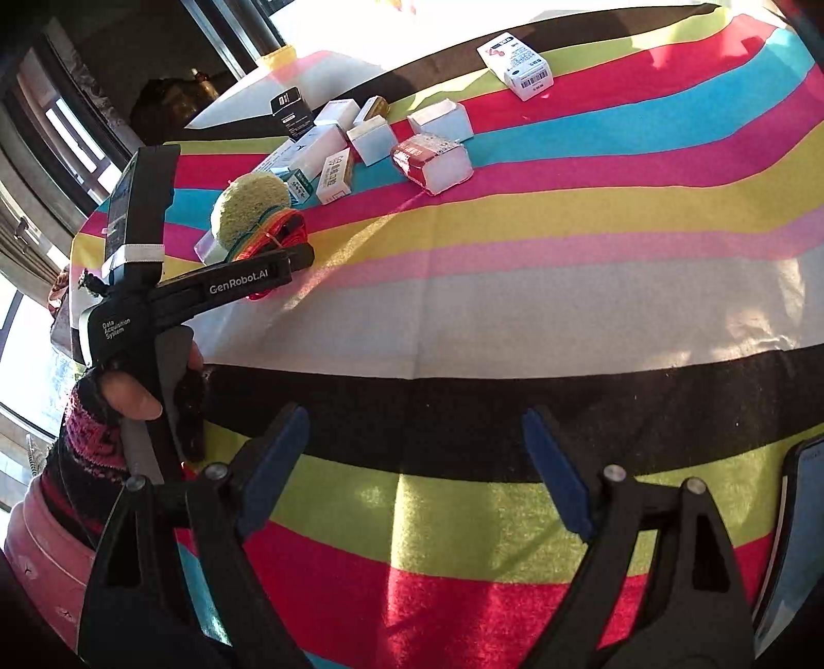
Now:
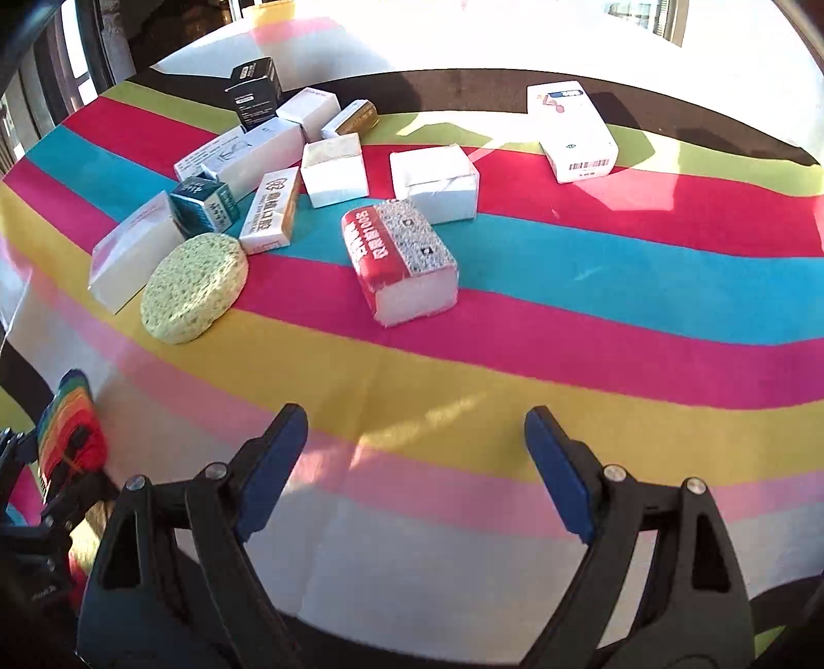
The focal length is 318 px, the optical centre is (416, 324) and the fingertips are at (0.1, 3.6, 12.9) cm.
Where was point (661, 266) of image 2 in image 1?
[609, 121]
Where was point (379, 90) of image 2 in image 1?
[382, 87]
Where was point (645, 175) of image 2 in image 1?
[579, 74]
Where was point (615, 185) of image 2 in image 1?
[560, 88]
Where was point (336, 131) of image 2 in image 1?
[364, 120]
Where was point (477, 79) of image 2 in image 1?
[444, 57]
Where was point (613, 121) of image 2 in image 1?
[542, 50]
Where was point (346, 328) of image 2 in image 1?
[411, 205]
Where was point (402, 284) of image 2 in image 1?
[436, 160]
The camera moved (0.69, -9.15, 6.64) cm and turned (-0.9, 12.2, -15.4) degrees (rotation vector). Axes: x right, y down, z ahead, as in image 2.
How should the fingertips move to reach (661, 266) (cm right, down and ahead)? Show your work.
Match in image 1: (609, 121)
Lens distortion: too large to triangulate
Estimated depth ≈ 15.1 cm
Right of the camera ≈ 15.3 cm
Down from the camera ≈ -3.6 cm
From the fingertips = (right, down, depth) − fingertips = (15.3, -3.6, 15.1) − (0.1, 3.6, 12.9) = (15.2, -7.2, 2.2) cm
Between the fingers? no
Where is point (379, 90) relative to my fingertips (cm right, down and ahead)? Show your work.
Match in image 1: (382, 87)
Lens distortion: too large to triangulate
Estimated depth ≈ 22.5 cm
Right of the camera ≈ -3.2 cm
Down from the camera ≈ -20.9 cm
From the fingertips = (right, down, depth) − fingertips = (-3.2, -20.9, 22.5) − (0.1, 3.6, 12.9) = (-3.3, -24.5, 9.6) cm
Between the fingers? no
